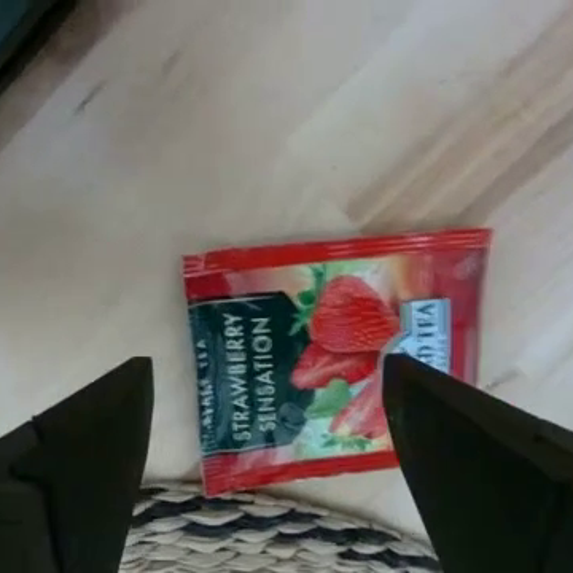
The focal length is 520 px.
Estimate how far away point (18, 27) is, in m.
0.09
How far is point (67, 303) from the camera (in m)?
0.12
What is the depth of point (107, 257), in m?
0.12
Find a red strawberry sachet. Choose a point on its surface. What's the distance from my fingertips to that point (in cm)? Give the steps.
Where the fingertips would meet: pixel (271, 381), depth ~ 11.0 cm
Red strawberry sachet: pixel (307, 307), depth ~ 12.5 cm
Forward = object depth - fingertip depth = 12.5 - 11.0 = 1.5 cm
Right of the fingertips ~ 1.0 cm
Down from the fingertips ~ -1.5 cm
Distance = sqrt(forward**2 + right**2 + down**2) = sqrt(1.5**2 + 1.0**2 + (-1.5)**2) = 2.3 cm
